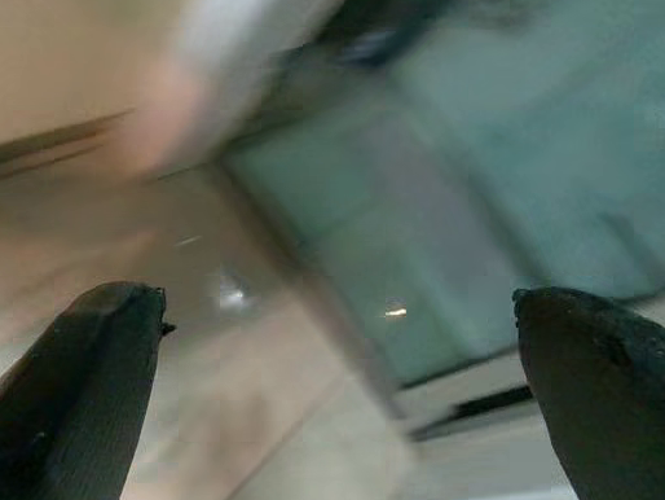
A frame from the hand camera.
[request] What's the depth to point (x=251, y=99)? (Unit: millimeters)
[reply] 800 mm.
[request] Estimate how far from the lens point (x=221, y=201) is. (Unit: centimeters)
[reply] That's 94.1 cm.
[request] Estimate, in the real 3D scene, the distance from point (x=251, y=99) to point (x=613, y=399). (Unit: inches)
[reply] Around 30.9 in.
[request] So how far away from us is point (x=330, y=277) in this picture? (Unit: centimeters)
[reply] It's 83.8 cm away.
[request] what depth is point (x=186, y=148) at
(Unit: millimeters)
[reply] Its depth is about 852 mm.
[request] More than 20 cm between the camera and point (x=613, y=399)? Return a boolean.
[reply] false
